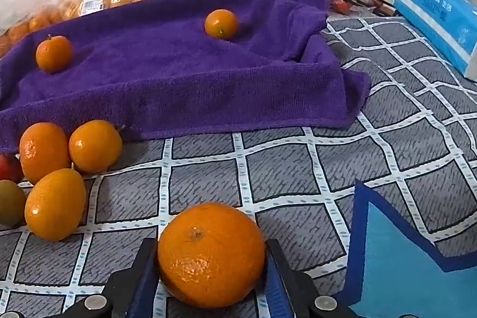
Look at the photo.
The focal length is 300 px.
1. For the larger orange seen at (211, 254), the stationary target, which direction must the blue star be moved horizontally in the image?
left
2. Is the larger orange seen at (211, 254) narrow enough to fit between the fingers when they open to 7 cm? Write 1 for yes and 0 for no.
1
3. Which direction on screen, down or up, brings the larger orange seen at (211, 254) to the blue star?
down
